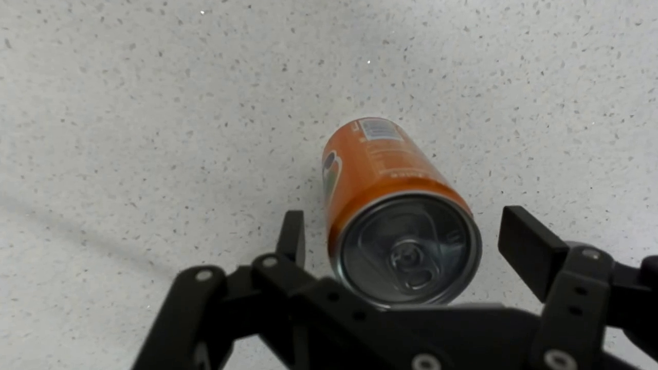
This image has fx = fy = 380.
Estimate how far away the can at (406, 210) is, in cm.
13.9
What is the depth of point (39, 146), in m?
0.215
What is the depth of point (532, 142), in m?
0.232
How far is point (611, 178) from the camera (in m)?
0.244
